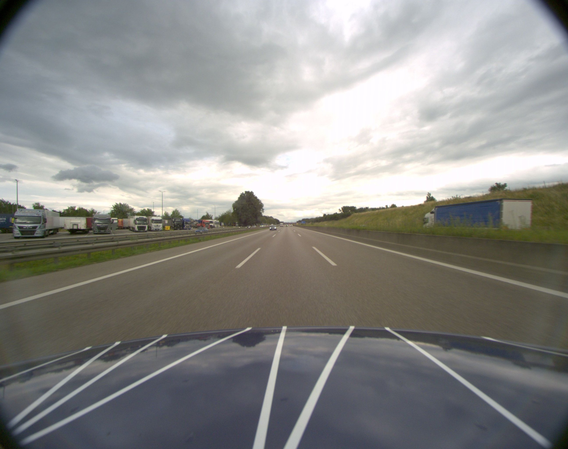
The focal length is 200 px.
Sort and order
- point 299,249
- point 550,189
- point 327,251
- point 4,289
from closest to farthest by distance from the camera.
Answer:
point 4,289, point 327,251, point 299,249, point 550,189

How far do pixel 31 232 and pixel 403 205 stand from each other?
95967mm

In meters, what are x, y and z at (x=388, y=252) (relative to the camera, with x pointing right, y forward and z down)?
(5.56, 10.72, 1.37)

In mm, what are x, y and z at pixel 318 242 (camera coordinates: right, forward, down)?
(2823, 16687, 1343)

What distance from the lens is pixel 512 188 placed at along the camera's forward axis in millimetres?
39969

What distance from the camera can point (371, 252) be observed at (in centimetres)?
1078

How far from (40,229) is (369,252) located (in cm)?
4058

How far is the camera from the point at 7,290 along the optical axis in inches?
224

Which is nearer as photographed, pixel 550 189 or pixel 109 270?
pixel 109 270

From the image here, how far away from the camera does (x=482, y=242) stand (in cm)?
655

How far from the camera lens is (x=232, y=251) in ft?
42.5

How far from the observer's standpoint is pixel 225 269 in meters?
7.58

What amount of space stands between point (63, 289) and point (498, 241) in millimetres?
13149

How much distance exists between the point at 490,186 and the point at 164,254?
241 ft

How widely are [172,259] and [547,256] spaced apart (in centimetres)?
1308

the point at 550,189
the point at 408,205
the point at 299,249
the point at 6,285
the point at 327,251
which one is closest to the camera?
the point at 6,285

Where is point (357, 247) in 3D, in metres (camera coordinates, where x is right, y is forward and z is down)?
(4.77, 13.12, 1.37)

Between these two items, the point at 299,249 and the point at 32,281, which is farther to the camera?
the point at 299,249

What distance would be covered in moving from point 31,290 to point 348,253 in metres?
11.7

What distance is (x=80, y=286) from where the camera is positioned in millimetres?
5833

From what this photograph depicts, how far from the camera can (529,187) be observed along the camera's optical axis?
37193 mm

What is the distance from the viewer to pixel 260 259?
941cm

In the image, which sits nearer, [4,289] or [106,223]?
[4,289]
